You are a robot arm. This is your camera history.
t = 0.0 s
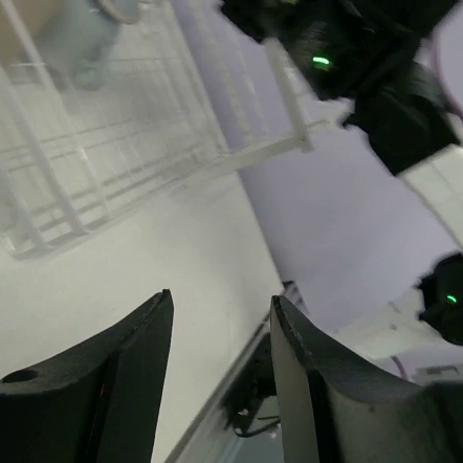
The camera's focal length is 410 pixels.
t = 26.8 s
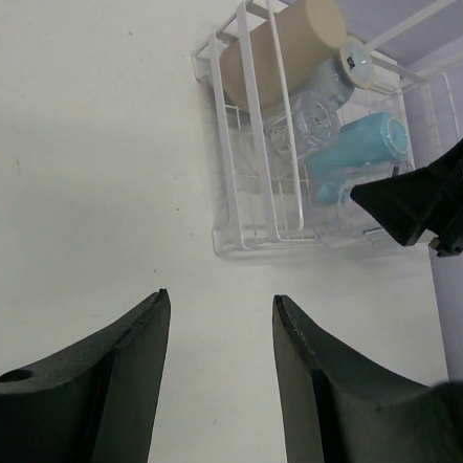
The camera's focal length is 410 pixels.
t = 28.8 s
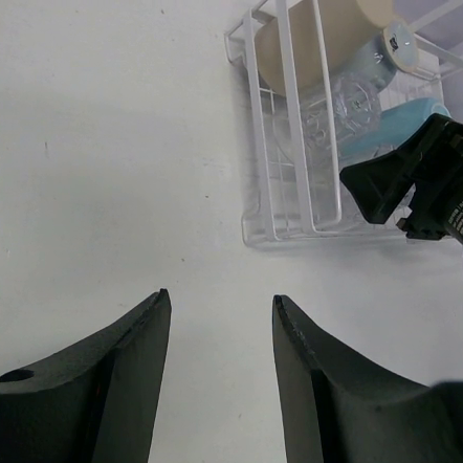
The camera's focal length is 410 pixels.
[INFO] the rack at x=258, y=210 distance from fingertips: 0.344 m.
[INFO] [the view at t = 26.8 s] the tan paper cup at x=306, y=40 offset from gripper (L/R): 0.069 m to the right.
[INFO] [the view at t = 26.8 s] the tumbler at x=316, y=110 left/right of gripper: Right.
